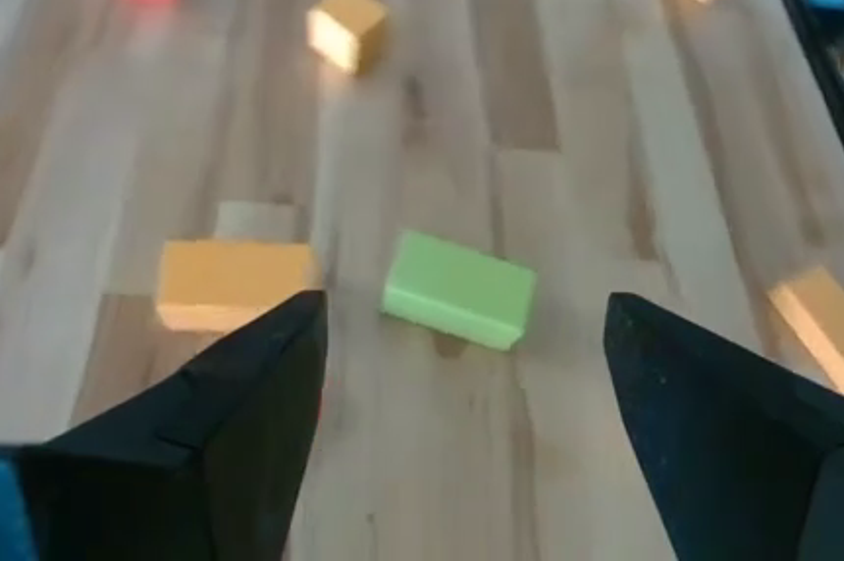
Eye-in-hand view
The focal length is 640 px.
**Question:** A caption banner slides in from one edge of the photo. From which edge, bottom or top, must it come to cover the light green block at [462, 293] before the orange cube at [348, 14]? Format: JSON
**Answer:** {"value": "bottom"}

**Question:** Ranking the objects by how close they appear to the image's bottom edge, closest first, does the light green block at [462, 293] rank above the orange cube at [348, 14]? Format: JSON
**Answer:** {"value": "yes"}

